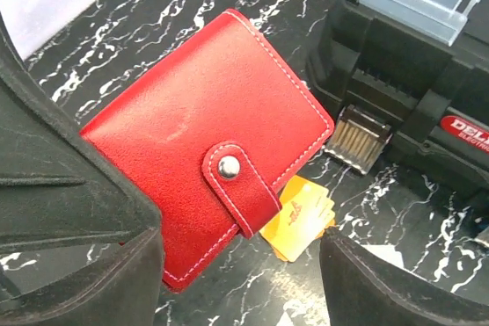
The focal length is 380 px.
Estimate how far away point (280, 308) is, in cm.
46.4
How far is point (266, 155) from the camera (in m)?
0.172
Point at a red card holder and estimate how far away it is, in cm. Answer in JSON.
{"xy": [212, 130], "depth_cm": 16.1}
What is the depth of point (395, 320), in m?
0.073
